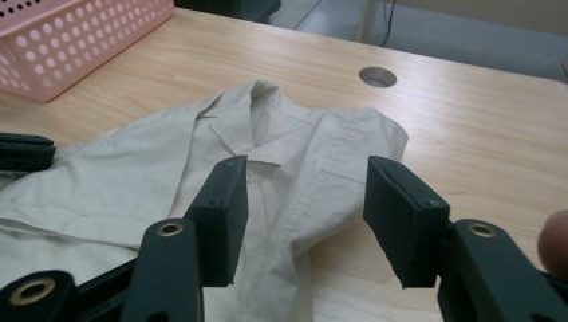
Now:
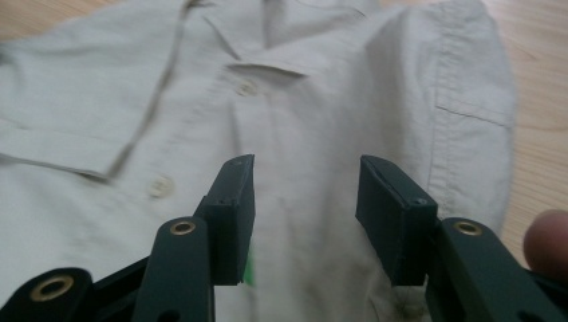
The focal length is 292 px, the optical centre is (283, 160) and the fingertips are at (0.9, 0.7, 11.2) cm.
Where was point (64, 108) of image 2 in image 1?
[113, 198]
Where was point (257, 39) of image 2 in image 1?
[248, 141]
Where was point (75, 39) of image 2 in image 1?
[116, 146]
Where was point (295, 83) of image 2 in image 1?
[275, 172]
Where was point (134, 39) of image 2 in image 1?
[160, 144]
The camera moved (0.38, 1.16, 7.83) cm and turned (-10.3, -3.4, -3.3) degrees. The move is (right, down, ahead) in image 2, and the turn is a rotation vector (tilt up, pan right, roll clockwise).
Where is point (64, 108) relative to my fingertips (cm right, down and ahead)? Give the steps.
Match in image 1: (113, 198)
Lens distortion: small
Without the rotation = (113, 198) rotated by (10.3, 3.4, 3.3) degrees = (136, 136)
Parallax in x = 136 - 64 = 72 px
Pixels from centre = 136 - 283 = -147 px
Depth = (focal length · move right - pixels from centre · move ahead) / parallax = (292 · 0.38 - (-147) · 7.83) / 72 = (110.96 - (-1151.01)) / 72 = 1261.97 / 72 = 17.5 cm
Right of the camera = (x - centre x) · depth / focal length = (64 - 283) · 17.5 / 292 = -13.1 cm
Down from the camera = (y - centre y) · depth / focal length = (108 - 160) · 17.5 / 292 = -3.1 cm
From the fingertips = (right, down, depth) - fingertips = (-13.1, -3.1, 17.5) - (0.9, 0.7, 11.2) = (-14.0, -3.8, 6.3) cm
Would the fingertips close on that exact spot? no
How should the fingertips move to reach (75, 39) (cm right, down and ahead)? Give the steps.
Match in image 1: (116, 146)
Lens distortion: small
Without the rotation = (116, 146) rotated by (10.3, 3.4, 3.3) degrees = (137, 84)
Parallax in x = 137 - 75 = 62 px
Pixels from centre = 137 - 283 = -146 px
Depth = (focal length · move right - pixels from centre · move ahead) / parallax = (292 · 0.38 - (-146) · 7.83) / 62 = (110.96 - (-1143.18)) / 62 = 1254.14 / 62 = 20.2 cm
Right of the camera ≈ -14.5 cm
Down from the camera ≈ -8.5 cm
From the fingertips = (right, down, depth) - fingertips = (-14.5, -8.5, 20.2) - (0.9, 0.7, 11.2) = (-15.4, -9.2, 9.0) cm
Would the fingertips close on that exact spot? no
